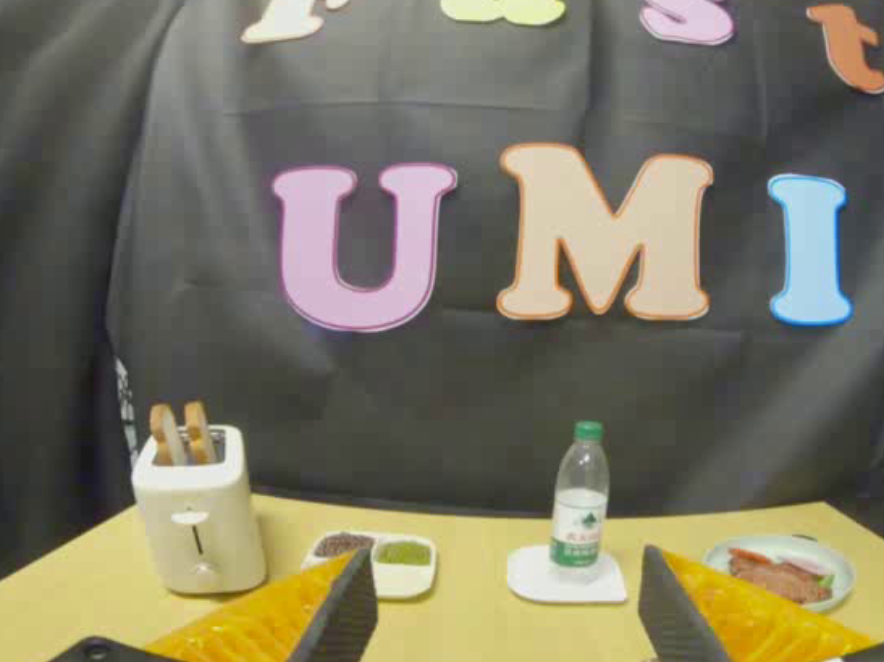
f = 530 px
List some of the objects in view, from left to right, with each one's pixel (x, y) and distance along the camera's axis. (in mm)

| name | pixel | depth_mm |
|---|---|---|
| white toaster | [199, 522] | 440 |
| colorful letter | [311, 197] | 817 |
| white divided dish | [391, 580] | 548 |
| white divided dish | [529, 570] | 607 |
| colorful letter | [563, 205] | 839 |
| plastic bottle | [582, 478] | 574 |
| red meat slice | [795, 583] | 504 |
| colorful letter | [810, 294] | 863 |

